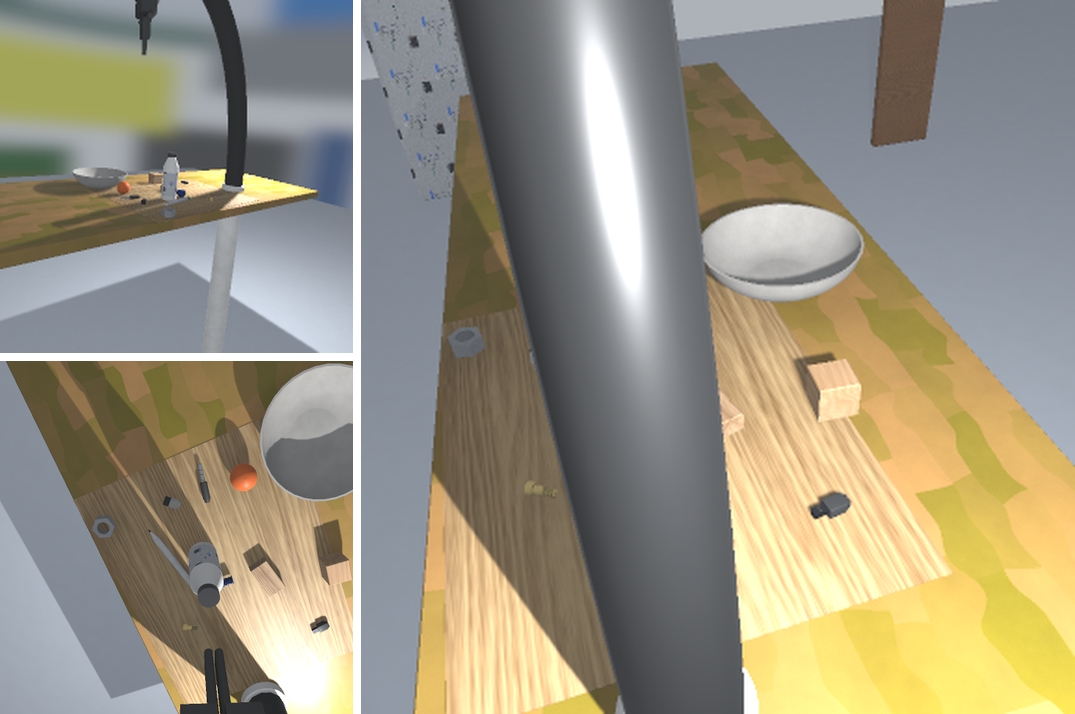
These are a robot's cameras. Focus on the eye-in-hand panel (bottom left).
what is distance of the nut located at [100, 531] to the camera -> Approx. 0.600 m
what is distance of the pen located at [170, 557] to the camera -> Approx. 0.613 m
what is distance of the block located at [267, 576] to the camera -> Approx. 0.613 m
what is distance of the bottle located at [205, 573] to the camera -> Approx. 0.504 m
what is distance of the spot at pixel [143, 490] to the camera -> Approx. 0.586 m
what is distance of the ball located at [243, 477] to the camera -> Approx. 0.534 m
